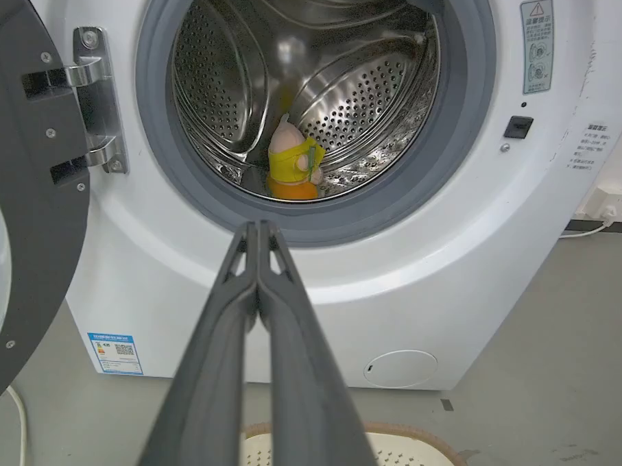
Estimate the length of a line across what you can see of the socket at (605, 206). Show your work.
True size: about 10.4 cm
Opposite edges: (597, 219), (617, 187)
Size in pixels = sqrt((617 - 597)^2 + (219 - 187)^2) = 38 px
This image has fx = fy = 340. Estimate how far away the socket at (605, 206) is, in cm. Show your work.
Depth = focal length * true size / size in pixels = 340 * 10.4 / 38 = 93.1 cm
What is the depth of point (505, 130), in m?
0.33
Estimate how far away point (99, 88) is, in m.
0.31
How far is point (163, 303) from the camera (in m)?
0.46
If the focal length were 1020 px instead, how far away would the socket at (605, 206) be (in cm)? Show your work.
Depth = focal length * true size / size in pixels = 1020 * 10.4 / 38 = 279.2 cm
